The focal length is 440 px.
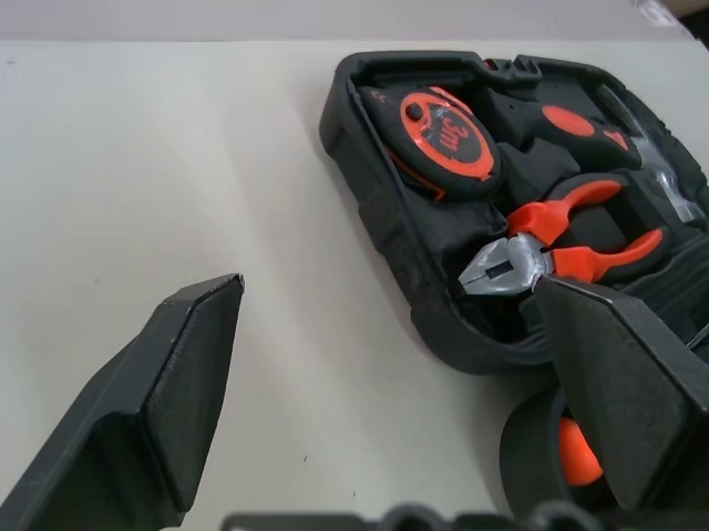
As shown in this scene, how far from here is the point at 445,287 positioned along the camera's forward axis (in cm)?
15.0

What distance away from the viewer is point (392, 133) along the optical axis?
172 millimetres

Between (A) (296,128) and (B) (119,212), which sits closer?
(B) (119,212)

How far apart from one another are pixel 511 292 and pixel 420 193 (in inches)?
2.02

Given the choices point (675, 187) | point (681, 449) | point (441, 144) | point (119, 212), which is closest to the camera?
point (681, 449)

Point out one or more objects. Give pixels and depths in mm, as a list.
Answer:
- pliers [576,263]: 179 mm

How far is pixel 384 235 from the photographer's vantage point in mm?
165

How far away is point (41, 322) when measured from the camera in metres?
0.122

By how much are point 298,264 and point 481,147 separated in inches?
3.81

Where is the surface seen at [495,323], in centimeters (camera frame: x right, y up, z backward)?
(5.2, -2.0, -15.9)

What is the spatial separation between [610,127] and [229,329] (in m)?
0.264

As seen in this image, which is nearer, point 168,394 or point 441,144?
point 168,394

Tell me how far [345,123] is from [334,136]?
10mm

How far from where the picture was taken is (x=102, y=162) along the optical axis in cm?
15.0

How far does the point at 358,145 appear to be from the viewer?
170 millimetres

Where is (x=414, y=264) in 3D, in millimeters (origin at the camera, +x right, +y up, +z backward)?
(22, 1, -156)

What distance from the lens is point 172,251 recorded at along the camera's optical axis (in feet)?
0.475

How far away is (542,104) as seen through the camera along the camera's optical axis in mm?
234
